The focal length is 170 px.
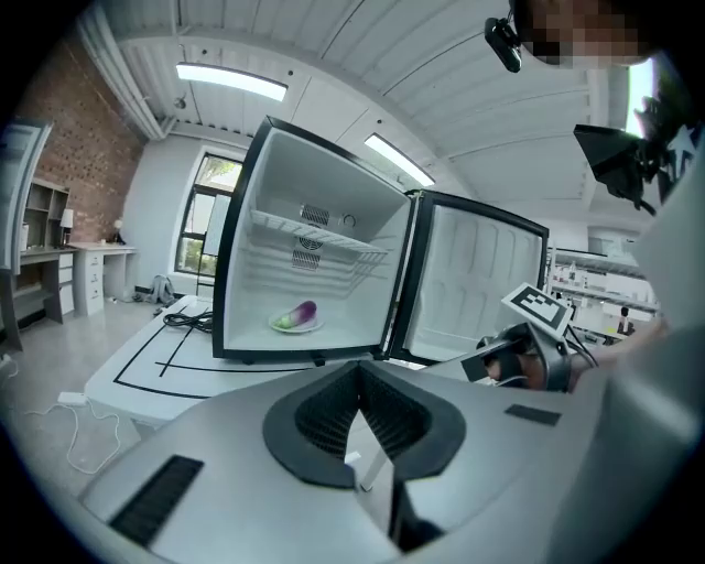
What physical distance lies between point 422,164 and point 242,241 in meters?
2.99

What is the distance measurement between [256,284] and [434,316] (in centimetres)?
51.4

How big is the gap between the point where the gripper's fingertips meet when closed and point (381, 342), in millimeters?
379

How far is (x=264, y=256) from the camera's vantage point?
18.09 inches

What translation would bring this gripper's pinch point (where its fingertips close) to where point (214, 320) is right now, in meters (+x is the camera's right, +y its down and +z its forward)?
(-0.258, 0.016, 0.131)

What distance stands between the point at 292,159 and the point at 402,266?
0.38 metres

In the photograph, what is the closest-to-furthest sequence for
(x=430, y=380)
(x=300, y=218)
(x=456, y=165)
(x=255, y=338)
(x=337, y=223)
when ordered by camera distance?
(x=430, y=380) < (x=255, y=338) < (x=300, y=218) < (x=337, y=223) < (x=456, y=165)

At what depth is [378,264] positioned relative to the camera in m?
0.51

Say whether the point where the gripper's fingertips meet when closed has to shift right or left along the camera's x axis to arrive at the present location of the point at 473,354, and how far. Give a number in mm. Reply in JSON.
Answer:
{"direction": "right", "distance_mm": 88}

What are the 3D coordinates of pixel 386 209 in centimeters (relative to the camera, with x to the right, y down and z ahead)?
(9.7, -22.3, 49.1)

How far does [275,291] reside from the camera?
0.49 meters

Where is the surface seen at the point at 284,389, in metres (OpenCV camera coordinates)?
(-0.034, 0.053, 0.070)

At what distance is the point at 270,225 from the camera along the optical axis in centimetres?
38.0

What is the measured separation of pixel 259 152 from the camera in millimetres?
230

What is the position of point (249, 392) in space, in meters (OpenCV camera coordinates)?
(-0.050, 0.054, 0.063)

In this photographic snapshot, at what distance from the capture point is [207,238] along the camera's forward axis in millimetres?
2022

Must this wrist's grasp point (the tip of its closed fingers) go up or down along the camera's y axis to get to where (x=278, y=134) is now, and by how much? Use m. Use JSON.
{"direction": "up", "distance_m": 0.333}

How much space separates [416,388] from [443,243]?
413mm

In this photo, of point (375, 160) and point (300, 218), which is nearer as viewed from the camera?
point (300, 218)

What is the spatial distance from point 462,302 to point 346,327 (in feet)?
1.12

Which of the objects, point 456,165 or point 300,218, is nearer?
point 300,218

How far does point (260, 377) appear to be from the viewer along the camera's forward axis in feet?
0.92

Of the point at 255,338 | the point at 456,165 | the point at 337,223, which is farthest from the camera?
the point at 456,165

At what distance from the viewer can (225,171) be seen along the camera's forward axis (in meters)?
2.33

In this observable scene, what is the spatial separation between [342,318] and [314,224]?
1.123 feet

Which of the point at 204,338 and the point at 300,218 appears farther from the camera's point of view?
the point at 300,218

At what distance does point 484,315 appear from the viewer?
14.95 inches
